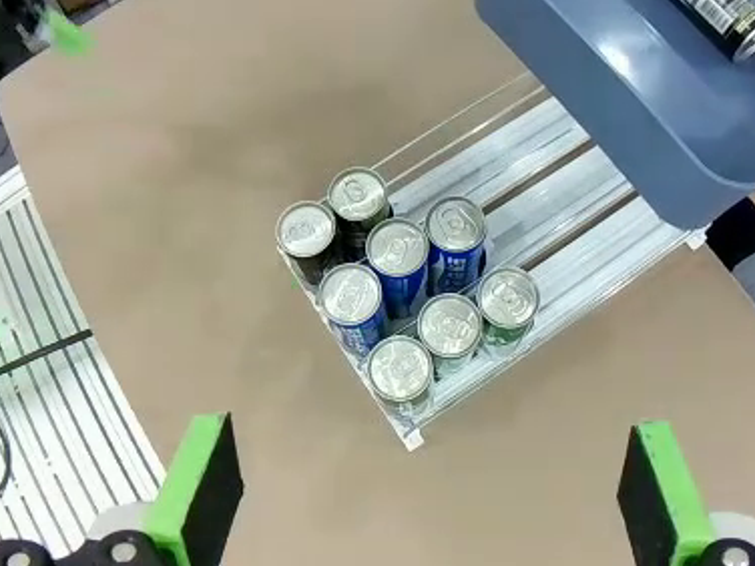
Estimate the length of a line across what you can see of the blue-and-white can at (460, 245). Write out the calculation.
Physical size ≈ 4.5 cm
Endpoints: (430, 245), (484, 245)
Size in the image = 484 − 430 = 54 px
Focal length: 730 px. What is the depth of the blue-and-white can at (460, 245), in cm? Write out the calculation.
Distance = focal length × physical size ÷ size in the image = 730 × 4.5 ÷ 54 = 60.8 cm
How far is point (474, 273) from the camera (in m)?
0.64
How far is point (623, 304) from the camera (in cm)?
71.6
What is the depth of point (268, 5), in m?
0.87
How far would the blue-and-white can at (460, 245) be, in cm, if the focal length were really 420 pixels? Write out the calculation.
Distance = focal length × physical size ÷ size in the image = 420 × 4.5 ÷ 54 = 35.0 cm
